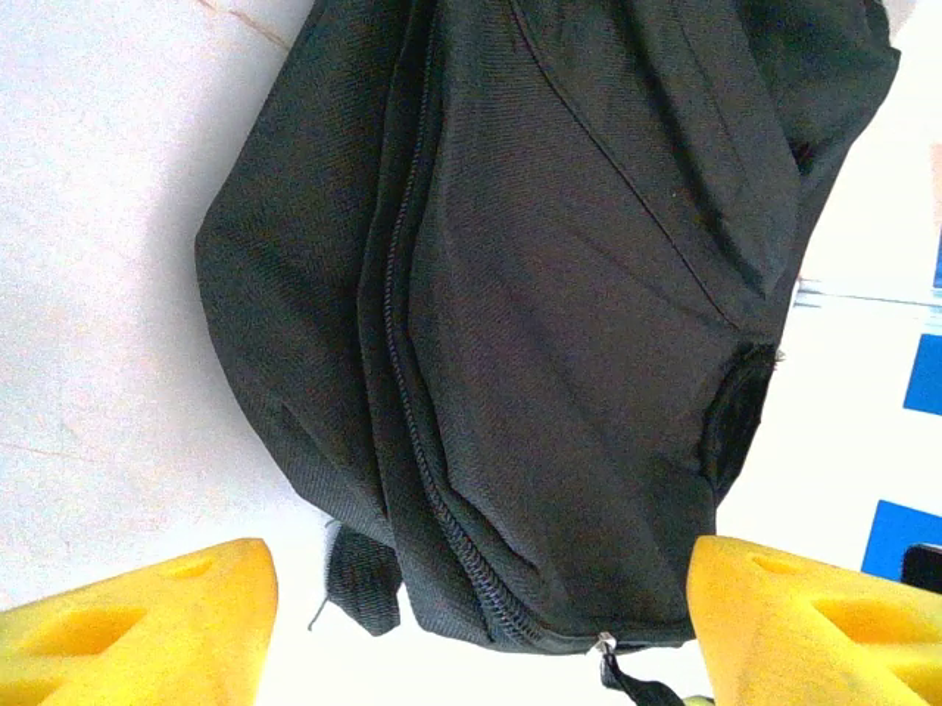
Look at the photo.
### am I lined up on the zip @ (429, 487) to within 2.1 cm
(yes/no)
No

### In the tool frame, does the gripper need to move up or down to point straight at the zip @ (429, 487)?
Down

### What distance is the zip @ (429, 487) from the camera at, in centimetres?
Roughly 15.8 cm

